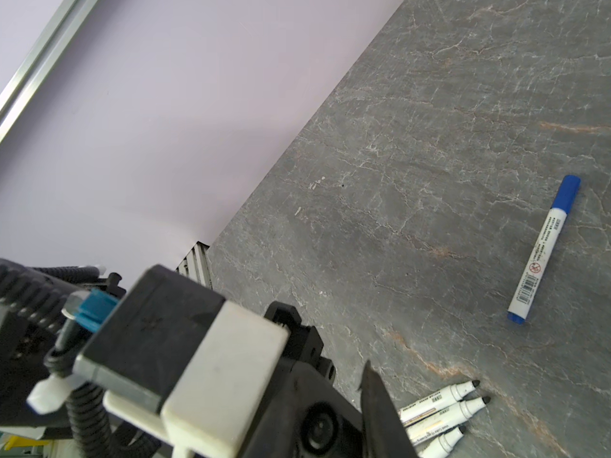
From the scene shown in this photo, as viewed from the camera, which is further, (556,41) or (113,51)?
(113,51)

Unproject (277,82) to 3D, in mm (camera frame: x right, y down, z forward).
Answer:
(-53, -274, 628)

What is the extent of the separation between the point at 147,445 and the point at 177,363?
0.087 metres

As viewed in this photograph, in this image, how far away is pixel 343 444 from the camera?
0.288ft

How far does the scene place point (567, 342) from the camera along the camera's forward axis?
24.9 centimetres

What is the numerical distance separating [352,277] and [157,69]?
464 mm

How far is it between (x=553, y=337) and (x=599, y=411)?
0.051 m

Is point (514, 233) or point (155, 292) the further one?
point (514, 233)

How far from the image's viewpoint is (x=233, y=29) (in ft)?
1.844

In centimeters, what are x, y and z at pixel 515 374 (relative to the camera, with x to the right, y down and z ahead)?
(17.7, 11.4, 26.6)

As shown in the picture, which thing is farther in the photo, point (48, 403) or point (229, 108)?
point (229, 108)

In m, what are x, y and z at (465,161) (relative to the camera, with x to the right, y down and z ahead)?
(0.194, -0.076, 0.371)

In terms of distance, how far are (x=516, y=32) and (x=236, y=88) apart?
463mm

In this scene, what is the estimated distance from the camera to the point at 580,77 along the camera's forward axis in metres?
0.313

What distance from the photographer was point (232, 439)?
0.082m

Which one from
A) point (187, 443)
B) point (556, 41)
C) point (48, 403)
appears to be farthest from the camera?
point (556, 41)

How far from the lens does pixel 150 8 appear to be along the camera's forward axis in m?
0.513

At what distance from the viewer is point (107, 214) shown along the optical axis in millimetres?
658

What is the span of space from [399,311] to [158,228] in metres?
0.545

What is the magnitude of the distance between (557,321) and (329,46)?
578 mm

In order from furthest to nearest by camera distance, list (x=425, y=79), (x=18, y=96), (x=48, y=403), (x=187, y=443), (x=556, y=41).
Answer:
1. (x=18, y=96)
2. (x=425, y=79)
3. (x=556, y=41)
4. (x=48, y=403)
5. (x=187, y=443)

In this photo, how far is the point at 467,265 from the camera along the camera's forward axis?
326 mm

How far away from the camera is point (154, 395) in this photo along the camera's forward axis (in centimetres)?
8.4
